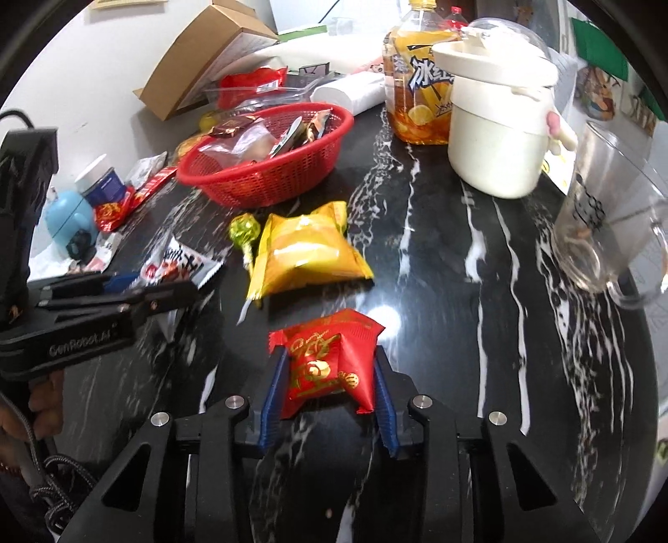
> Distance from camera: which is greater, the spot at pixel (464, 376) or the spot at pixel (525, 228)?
The spot at pixel (525, 228).
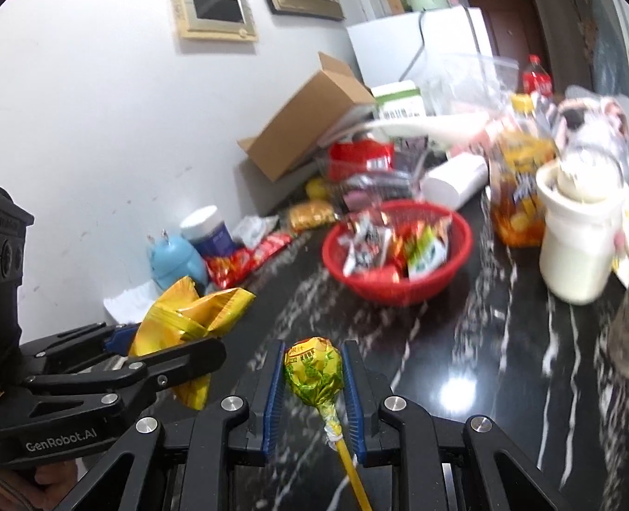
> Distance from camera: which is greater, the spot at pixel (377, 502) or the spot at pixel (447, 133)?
The spot at pixel (447, 133).
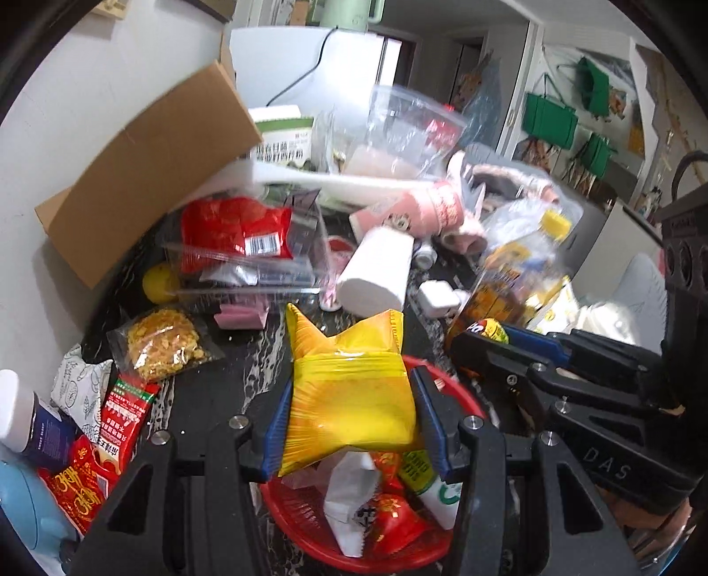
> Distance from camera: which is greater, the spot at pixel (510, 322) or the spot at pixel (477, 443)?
The spot at pixel (510, 322).
